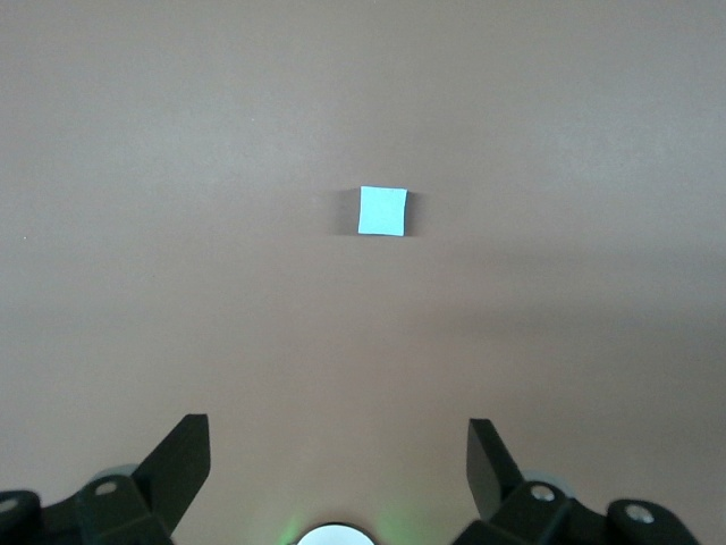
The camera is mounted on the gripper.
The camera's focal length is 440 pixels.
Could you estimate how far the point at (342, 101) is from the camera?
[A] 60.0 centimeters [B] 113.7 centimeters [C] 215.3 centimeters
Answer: A
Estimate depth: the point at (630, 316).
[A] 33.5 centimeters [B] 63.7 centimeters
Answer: B
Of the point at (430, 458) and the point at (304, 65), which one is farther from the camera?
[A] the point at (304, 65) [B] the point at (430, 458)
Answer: B
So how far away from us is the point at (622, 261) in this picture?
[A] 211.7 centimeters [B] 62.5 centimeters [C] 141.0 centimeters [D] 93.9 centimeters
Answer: B
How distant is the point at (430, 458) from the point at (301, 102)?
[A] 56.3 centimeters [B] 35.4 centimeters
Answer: A
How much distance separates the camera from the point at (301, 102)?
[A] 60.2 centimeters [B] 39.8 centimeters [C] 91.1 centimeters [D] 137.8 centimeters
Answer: A
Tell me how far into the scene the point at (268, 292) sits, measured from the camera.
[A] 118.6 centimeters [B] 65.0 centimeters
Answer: B
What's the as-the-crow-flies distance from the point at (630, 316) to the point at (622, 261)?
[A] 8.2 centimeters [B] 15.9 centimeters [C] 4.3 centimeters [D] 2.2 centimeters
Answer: A
